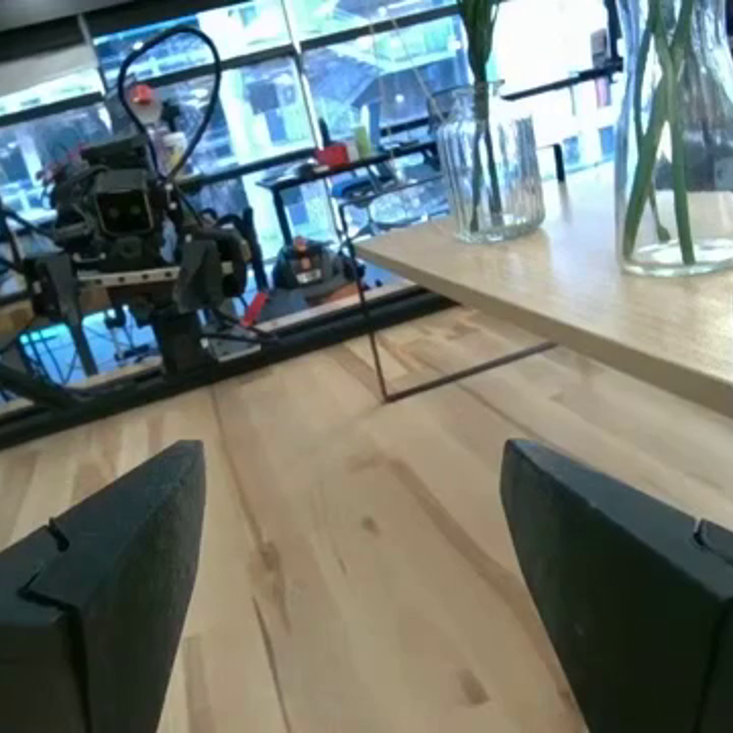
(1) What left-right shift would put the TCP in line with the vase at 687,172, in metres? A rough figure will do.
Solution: From here, 0.15 metres to the right.
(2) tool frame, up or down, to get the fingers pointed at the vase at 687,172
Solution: Shift up.
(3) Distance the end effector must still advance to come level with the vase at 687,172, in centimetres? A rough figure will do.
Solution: Around 19 centimetres forward.
